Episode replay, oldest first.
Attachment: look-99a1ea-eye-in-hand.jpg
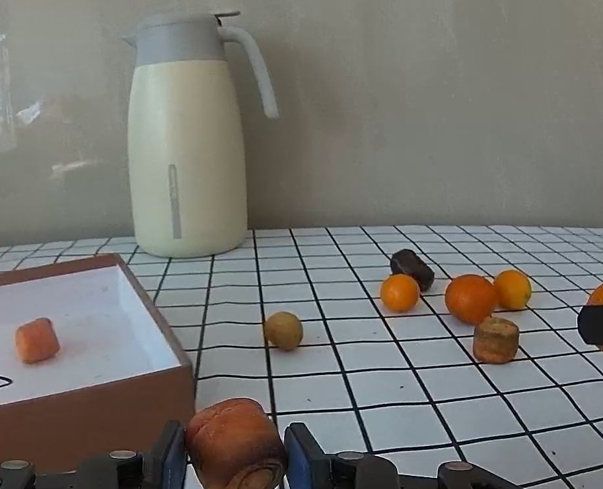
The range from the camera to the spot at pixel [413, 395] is 0.284 m.
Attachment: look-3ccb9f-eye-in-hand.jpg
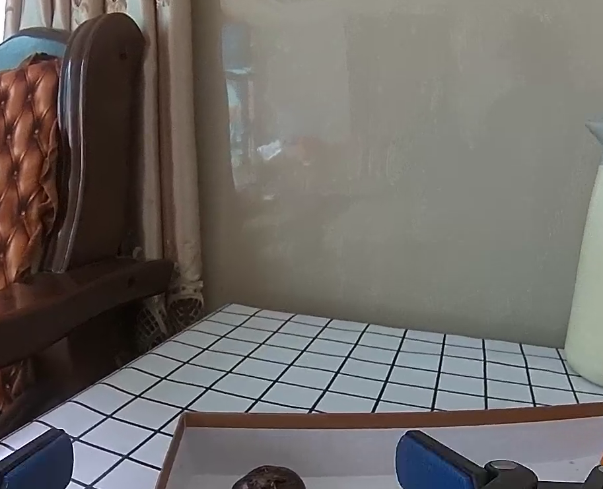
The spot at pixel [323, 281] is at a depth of 0.649 m.
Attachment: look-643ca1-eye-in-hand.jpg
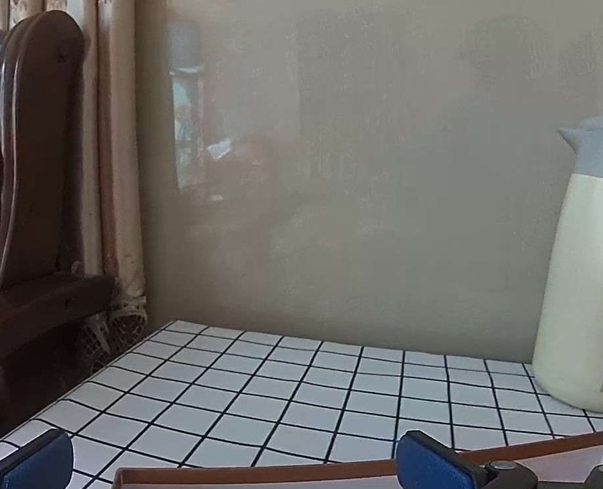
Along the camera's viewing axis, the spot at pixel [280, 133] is 0.580 m out.
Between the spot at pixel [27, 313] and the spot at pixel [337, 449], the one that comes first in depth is the spot at pixel [337, 449].
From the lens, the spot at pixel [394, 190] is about 0.559 m away.
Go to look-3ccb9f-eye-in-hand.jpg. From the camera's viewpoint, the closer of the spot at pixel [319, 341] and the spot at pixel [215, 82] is the spot at pixel [319, 341].
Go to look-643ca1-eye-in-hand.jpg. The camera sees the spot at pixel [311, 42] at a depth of 0.555 m.
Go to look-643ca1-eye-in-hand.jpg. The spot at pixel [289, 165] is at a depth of 0.584 m.
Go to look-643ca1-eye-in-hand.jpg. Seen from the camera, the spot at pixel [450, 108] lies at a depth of 0.531 m.
